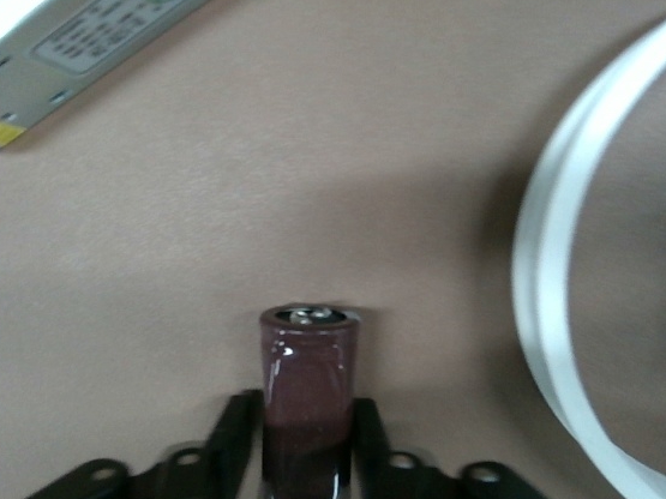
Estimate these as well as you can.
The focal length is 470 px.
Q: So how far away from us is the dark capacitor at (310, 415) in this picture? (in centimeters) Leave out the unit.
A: 12.8
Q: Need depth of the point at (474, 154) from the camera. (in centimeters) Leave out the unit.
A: 14.2
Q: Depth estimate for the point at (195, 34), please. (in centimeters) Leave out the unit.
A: 14.8
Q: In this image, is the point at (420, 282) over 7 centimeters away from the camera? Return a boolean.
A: True
